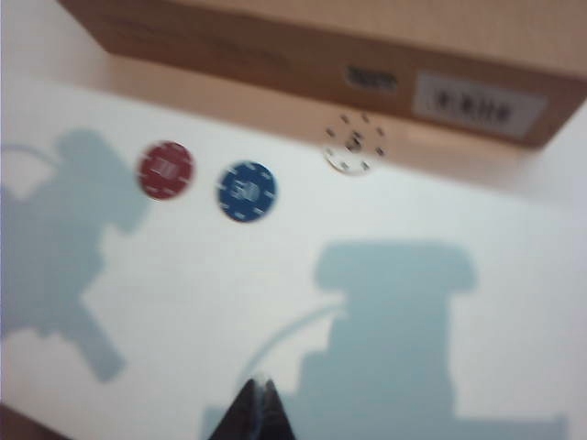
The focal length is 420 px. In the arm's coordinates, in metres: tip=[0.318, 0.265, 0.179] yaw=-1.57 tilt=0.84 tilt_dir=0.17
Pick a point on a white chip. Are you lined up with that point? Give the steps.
White chip: at (355, 149)
Where the gripper would land if lowered straight down: (331, 356)
Offset right in the image ≈ 0.015 m
Offset up in the image ≈ 0.121 m
Image right, in the arm's axes = (cos(yaw), sin(yaw)) = (cos(-1.57), sin(-1.57)) = (0.001, -1.000)
Image up, in the arm's axes = (-sin(yaw), cos(yaw)) = (1.000, 0.001)
Move = offset right * image right + offset up * image up = 0.015 * (0.001, -1.000) + 0.121 * (1.000, 0.001) = (0.121, -0.015) m
Goal = tip + move = (0.318, 0.265) + (0.121, -0.015) = (0.439, 0.250) m
Distance to move = sqrt(0.121^2 + (-0.015)^2) = 0.122 m
Lined up (within 0.02 m)? 0.122 >= 0.02, so no
